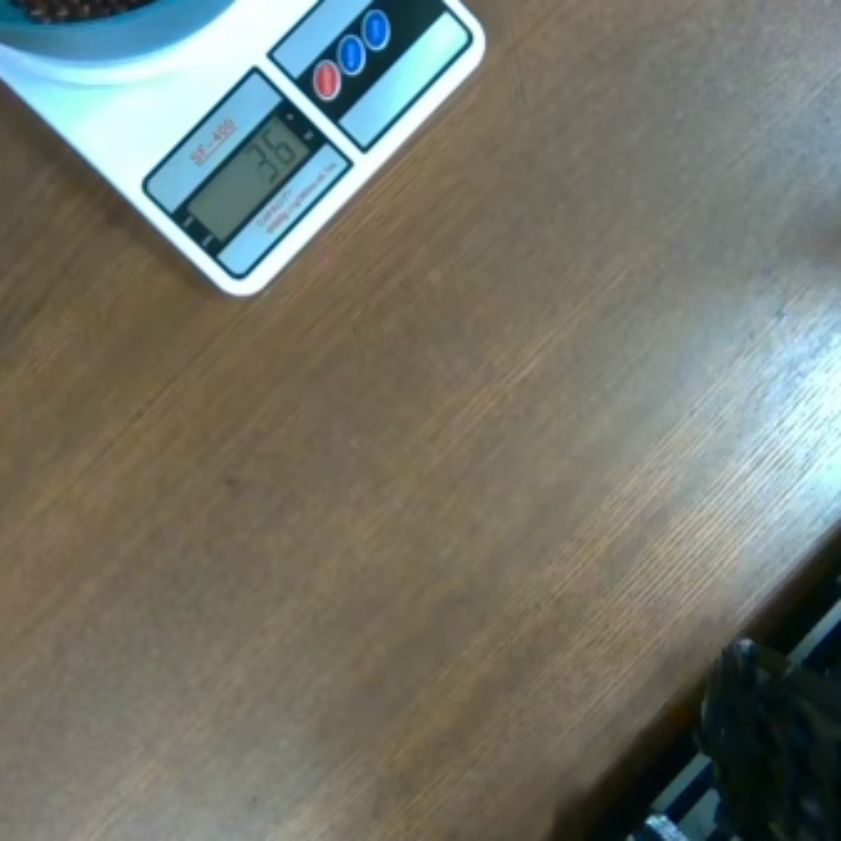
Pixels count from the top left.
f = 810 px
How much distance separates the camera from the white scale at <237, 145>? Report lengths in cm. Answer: I'd estimate 32.5 cm.
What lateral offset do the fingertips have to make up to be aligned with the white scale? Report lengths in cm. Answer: Something like 4.4 cm to the left.
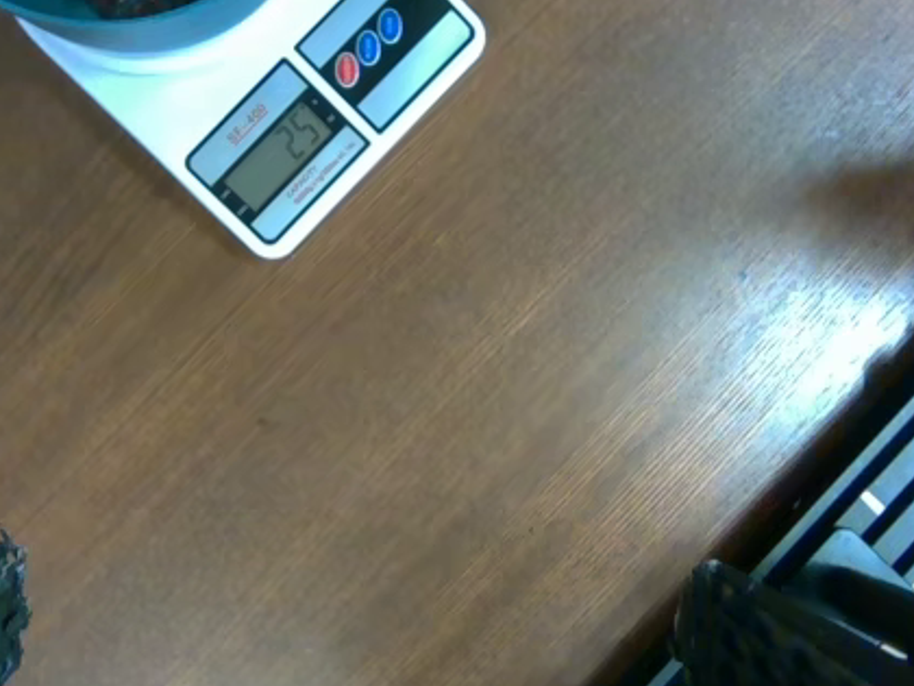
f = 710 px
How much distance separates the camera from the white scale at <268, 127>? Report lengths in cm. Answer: I'd estimate 32.5 cm.
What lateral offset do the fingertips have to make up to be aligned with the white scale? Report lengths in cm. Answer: Something like 4.4 cm to the left.
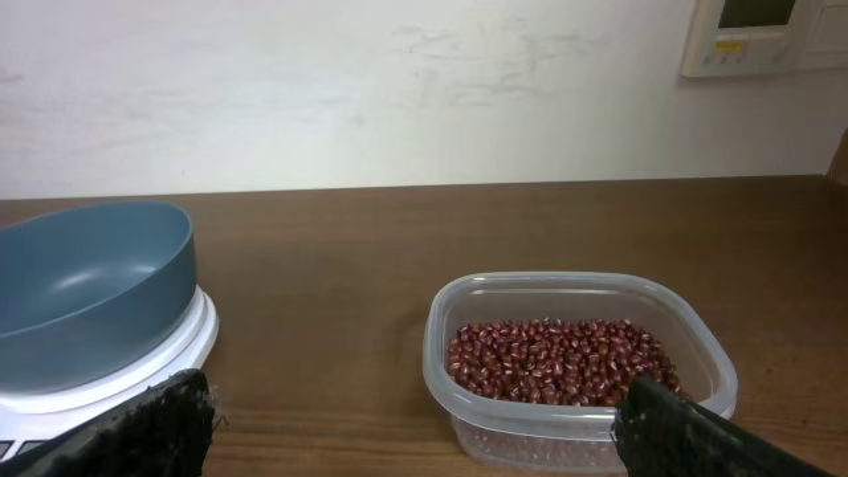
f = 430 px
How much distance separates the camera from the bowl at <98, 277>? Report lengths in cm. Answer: I'd estimate 36.0 cm.
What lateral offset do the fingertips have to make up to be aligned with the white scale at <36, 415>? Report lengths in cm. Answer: Something like 24.6 cm to the left.
